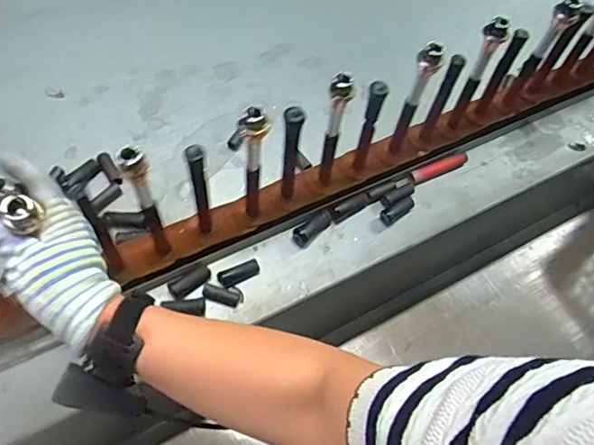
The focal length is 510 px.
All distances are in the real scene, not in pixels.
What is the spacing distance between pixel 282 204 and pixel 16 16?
59.4 cm

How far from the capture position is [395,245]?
0.631 meters

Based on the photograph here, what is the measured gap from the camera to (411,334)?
785 millimetres

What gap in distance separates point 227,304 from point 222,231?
9.1 centimetres

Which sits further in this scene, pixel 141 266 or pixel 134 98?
pixel 134 98

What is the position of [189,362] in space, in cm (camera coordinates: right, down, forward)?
(-8.2, 10.8, 39.6)

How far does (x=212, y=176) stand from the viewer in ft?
2.240

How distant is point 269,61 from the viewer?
2.585ft

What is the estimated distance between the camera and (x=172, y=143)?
69.6cm

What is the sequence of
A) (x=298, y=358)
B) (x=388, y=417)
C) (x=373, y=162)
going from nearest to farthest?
(x=388, y=417), (x=298, y=358), (x=373, y=162)

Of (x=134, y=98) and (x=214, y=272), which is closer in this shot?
(x=214, y=272)

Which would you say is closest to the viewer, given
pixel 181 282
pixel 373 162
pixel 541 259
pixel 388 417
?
pixel 388 417

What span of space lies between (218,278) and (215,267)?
0.017 m

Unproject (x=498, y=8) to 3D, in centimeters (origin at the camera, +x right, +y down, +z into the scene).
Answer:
(37.1, -39.3, 92.1)

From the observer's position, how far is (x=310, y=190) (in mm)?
640

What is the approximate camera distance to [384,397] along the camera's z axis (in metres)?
0.319

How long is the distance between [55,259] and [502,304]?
0.694 m

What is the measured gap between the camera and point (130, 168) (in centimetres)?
44.2

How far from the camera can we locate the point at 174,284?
22.82 inches

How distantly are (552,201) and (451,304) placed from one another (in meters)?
0.303

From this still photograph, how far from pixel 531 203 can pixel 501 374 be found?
698 mm

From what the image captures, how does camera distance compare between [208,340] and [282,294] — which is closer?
[208,340]

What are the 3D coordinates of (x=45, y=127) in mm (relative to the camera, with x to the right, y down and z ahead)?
(-343, -130, 710)
